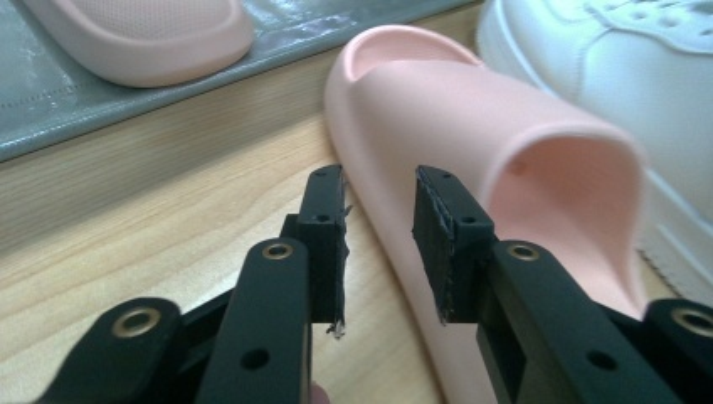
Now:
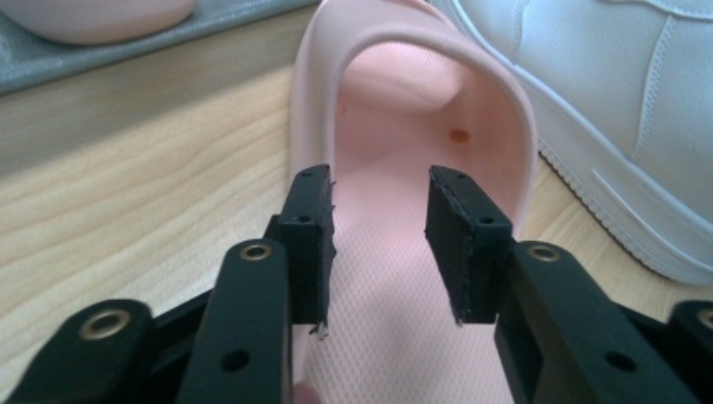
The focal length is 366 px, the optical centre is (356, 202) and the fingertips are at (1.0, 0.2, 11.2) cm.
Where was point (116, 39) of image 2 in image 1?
[177, 82]
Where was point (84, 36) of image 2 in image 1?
[148, 80]
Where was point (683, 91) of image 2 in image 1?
out of view
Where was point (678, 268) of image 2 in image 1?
out of view
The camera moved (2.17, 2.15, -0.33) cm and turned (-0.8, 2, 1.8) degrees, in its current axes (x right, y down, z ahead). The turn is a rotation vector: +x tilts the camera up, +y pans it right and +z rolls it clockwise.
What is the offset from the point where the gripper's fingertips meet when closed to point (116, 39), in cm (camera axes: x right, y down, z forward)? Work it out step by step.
Match in image 1: (177, 82)
Lens distortion: small
Without the rotation = (177, 82) rotated by (0.8, -2, -1.8) degrees = (156, 80)
Shift in y = 80 − 39 = 41 px
Pixels from centre = 80 − 202 = -122 px
Depth = (focal length × move down − pixels from centre × move ahead) / shift = (366 × 2.15 − (-122) × (-0.33)) / 41 = (786.9 − 40.26) / 41 = 746.64 / 41 = 18.2 cm
Right of the camera ≈ -12.1 cm
Down from the camera ≈ -8.2 cm
Offset = (right, down, depth) − fingertips = (-12.1, -8.2, 18.2) − (1.0, 0.2, 11.2) = (-13.1, -8.4, 7.0) cm
Would the fingertips close on that exact spot? no
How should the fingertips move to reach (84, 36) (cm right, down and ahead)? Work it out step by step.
Match in image 1: (148, 80)
Lens distortion: small
Without the rotation = (148, 80) rotated by (0.8, -2, -1.8) degrees = (126, 79)
Shift in y = 79 − 36 = 43 px
Pixels from centre = 79 − 202 = -123 px
Depth = (focal length × move down − pixels from centre × move ahead) / shift = (366 × 2.15 − (-123) × (-0.33)) / 43 = (786.9 − 40.59) / 43 = 746.31 / 43 = 17.4 cm
Right of the camera ≈ -13.1 cm
Down from the camera ≈ -7.9 cm
Offset = (right, down, depth) − fingertips = (-13.1, -7.9, 17.4) − (1.0, 0.2, 11.2) = (-14.1, -8.1, 6.2) cm
Would the fingertips close on that exact spot? no
